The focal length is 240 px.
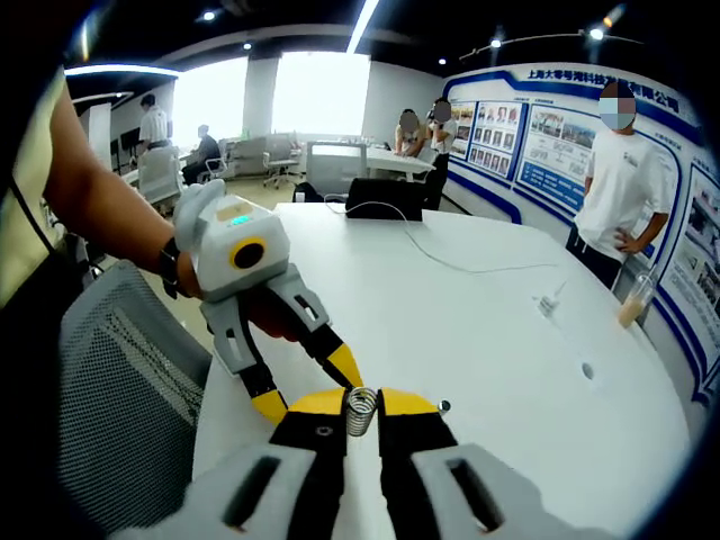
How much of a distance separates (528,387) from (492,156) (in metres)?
3.442

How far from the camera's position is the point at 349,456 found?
0.595 feet

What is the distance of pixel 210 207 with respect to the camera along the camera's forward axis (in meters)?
0.152

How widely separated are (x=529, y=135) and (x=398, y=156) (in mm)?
1665

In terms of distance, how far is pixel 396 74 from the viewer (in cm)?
331.5

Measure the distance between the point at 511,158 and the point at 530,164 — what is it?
1.215ft

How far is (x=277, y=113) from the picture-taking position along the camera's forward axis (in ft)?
11.292

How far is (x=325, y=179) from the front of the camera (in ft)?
5.517

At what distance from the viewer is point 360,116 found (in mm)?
3794

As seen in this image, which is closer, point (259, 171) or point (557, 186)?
point (557, 186)

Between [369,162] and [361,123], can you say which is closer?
[369,162]

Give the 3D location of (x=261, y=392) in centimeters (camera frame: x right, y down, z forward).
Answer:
(-7.3, 8.2, 14.4)

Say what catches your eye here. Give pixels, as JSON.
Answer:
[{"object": "steel spring", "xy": [358, 417]}]

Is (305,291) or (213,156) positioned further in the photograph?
(213,156)

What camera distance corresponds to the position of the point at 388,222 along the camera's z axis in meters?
0.660

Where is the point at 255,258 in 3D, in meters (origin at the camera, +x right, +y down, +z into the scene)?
(-0.079, -0.014, 0.161)

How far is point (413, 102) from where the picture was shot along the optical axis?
145.79 inches

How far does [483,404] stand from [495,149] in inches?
137.05
